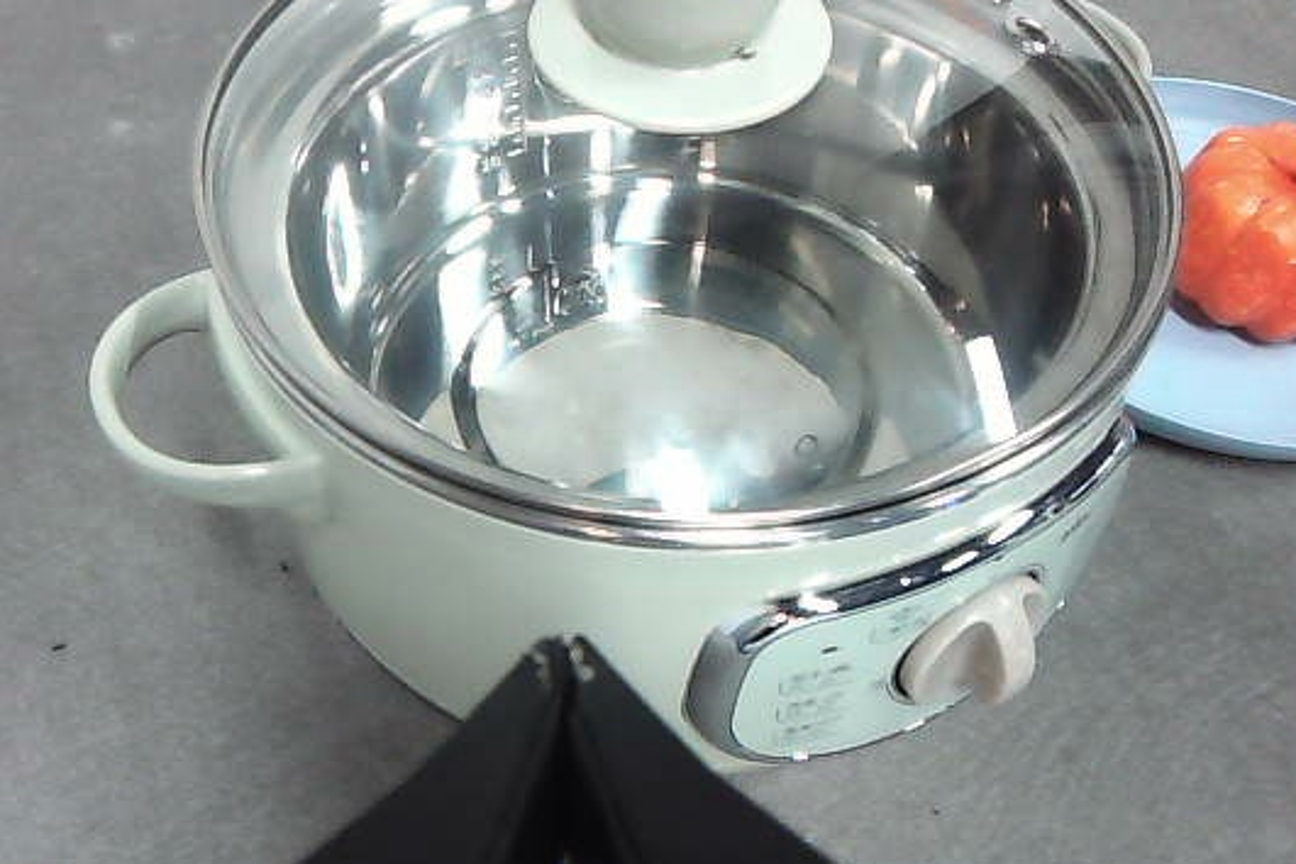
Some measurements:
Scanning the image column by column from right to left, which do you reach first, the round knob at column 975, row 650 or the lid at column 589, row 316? the round knob
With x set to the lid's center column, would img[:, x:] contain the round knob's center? yes
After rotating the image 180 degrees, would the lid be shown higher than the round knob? no
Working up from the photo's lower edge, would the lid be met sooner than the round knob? no
